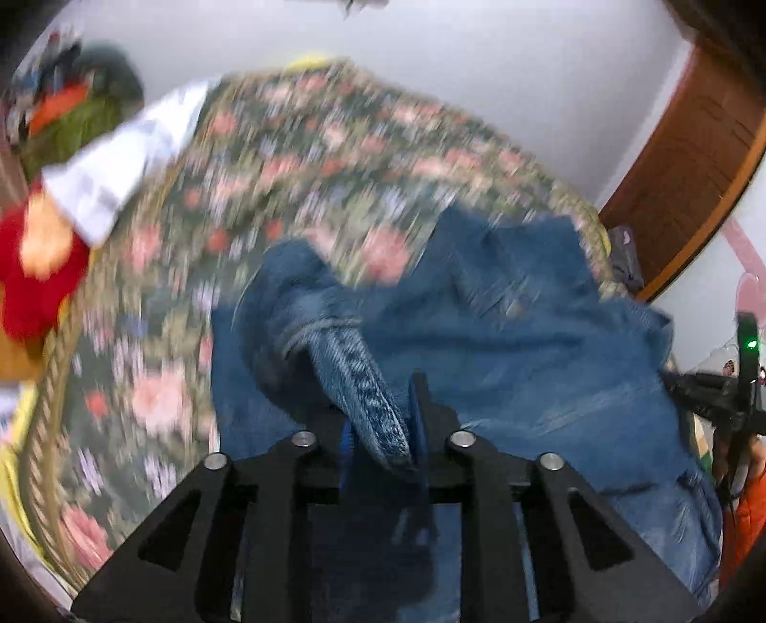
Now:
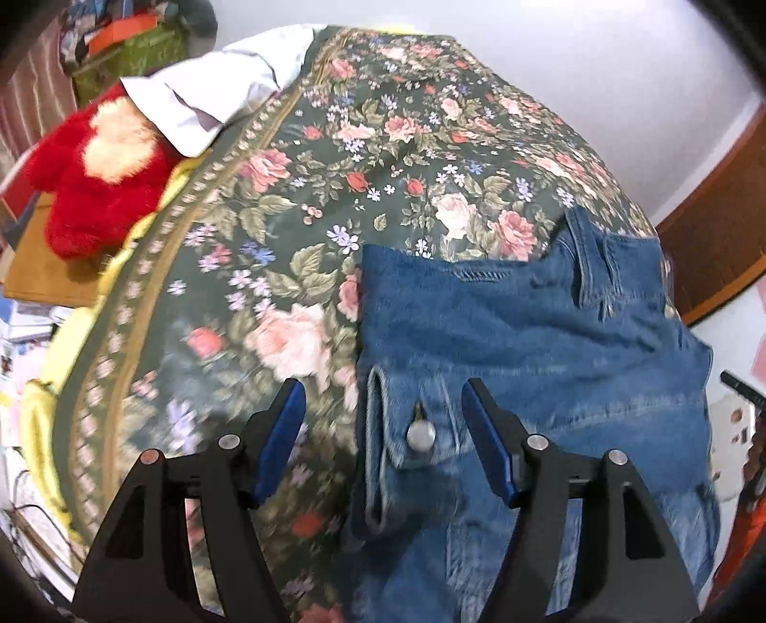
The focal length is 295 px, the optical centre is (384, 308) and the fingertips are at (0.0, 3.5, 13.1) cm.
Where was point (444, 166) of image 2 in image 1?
[303, 203]
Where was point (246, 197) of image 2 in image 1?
[128, 281]
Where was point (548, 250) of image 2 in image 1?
[417, 263]
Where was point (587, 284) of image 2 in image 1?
[473, 289]
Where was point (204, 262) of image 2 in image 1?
[95, 345]
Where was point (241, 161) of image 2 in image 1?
[127, 246]
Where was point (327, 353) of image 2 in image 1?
[188, 404]
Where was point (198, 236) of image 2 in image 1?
[92, 323]
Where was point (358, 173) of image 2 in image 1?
[221, 232]
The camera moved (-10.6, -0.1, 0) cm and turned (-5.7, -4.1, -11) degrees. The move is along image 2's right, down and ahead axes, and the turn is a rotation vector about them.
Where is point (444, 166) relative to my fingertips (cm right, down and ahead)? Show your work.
Match in image 1: (303, 203)
Lens distortion: too large to triangulate
Depth: about 29.1 cm
Right of the camera: about 6.5 cm
Down from the camera: about -15.5 cm
Offset = (right, down, depth) - fingertips = (6.5, -15.5, 29.1) - (0.0, 3.5, 13.1) = (6.5, -19.0, 16.0) cm
Would the fingertips close on that exact spot? no
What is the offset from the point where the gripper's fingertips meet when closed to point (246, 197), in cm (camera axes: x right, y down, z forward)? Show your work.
Match in image 1: (128, 281)
Lens distortion: too large to triangulate
Depth: about 21.1 cm
Right of the camera: about -11.3 cm
Down from the camera: about -9.1 cm
Offset = (right, down, depth) - fingertips = (-11.3, -9.1, 21.1) - (0.0, 3.5, 13.1) = (-11.3, -12.6, 8.0) cm
Would the fingertips close on that exact spot? no
